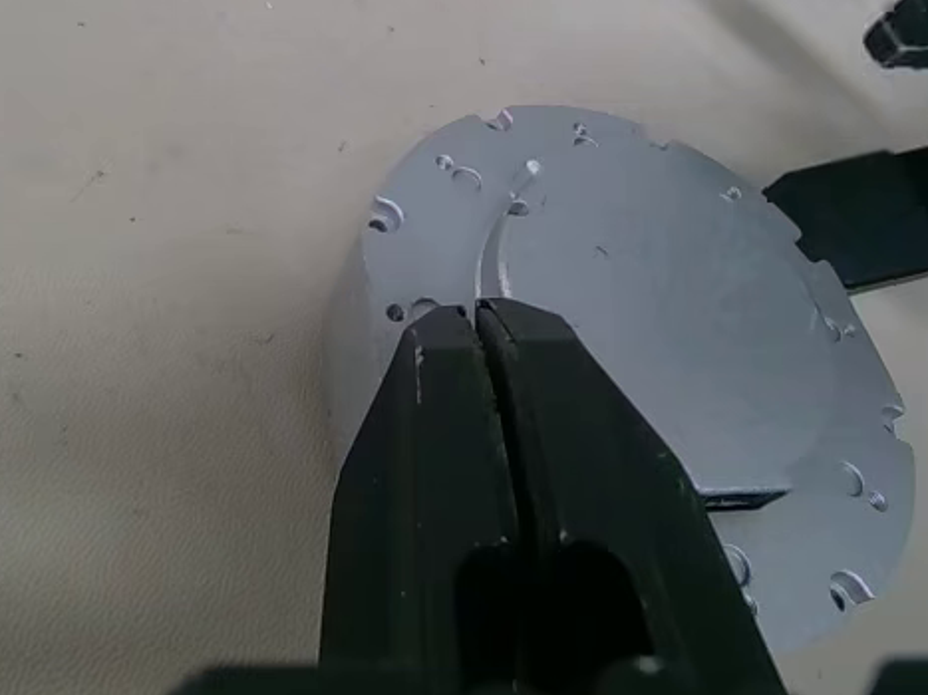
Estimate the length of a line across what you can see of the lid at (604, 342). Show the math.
Physical size ≈ 9.4 cm
Edges: (362, 236), (914, 478)
Size in the image = sqrt((914 - 362)^2 + (478 - 236)^2) = 603 px
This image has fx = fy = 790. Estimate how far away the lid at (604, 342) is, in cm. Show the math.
Depth = focal length * physical size / size in the image = 790 * 9.4 / 603 = 12.3 cm
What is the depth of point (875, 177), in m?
0.164
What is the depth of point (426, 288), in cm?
11.8
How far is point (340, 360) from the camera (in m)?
0.126
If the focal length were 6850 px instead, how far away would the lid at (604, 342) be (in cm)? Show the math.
Depth = focal length * physical size / size in the image = 6850 * 9.4 / 603 = 106.8 cm
